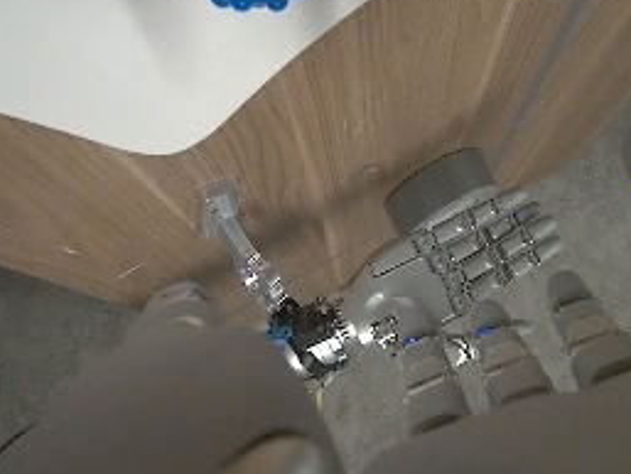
**Estimate how far from the lens the surface at (158,261) is.
[A] 6.6 inches
[B] 11.5 inches
[C] 19.9 inches
[D] 3.8 inches**
C

**Give the depth of the surface at (472,109) relative to the camera.
[A] 21.1 inches
[B] 11.9 inches**
A

**nearer the camera? the surface at (94,146) or the surface at (440,131)
[A] the surface at (440,131)
[B] the surface at (94,146)**
B

**Camera-wise, the surface at (15,136) or the surface at (303,239), which is closer?
[A] the surface at (15,136)
[B] the surface at (303,239)**
A

